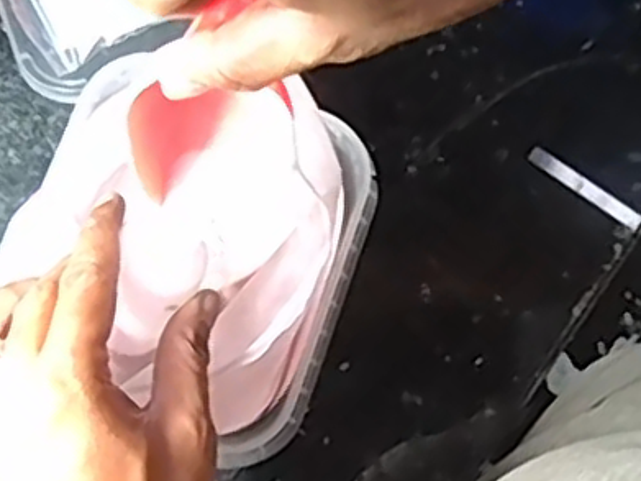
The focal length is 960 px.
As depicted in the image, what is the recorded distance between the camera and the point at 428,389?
21.40 inches

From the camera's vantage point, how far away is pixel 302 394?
16.80 inches

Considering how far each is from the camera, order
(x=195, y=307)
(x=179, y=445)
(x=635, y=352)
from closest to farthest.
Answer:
(x=179, y=445)
(x=195, y=307)
(x=635, y=352)

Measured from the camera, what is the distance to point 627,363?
526 mm

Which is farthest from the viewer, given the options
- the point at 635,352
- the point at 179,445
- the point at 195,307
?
the point at 635,352

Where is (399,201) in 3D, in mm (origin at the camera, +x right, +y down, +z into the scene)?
(45, -23, 559)

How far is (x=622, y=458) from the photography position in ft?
1.048

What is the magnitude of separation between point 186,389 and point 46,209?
122mm

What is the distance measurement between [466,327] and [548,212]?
83mm

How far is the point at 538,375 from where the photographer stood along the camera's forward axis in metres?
0.548

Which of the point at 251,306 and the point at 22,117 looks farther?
the point at 22,117

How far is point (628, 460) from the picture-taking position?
0.315 m

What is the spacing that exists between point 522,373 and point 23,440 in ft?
1.048

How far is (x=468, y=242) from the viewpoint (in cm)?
56.1

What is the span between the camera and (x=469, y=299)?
555 mm

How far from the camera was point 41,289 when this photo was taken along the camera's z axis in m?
0.338

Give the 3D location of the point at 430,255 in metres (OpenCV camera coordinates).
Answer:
(0.062, 0.008, 0.557)

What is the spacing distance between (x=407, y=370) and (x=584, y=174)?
155 mm

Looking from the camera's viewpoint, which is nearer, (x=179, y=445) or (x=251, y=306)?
(x=179, y=445)

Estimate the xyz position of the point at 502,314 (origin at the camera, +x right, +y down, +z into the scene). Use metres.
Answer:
(0.101, 0.041, 0.554)

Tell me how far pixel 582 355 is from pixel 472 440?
0.078m

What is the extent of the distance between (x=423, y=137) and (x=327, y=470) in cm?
19.7

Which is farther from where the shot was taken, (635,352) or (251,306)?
(635,352)
